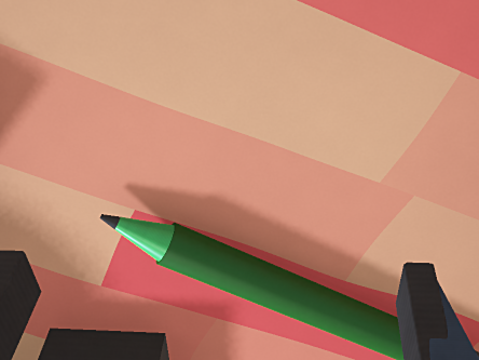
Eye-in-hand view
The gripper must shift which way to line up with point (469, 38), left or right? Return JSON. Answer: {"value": "right"}
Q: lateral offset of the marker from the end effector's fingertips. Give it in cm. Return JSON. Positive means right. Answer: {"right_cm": 0.7}
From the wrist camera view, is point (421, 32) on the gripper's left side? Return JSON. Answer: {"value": false}
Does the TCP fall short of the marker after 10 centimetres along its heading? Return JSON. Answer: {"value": false}
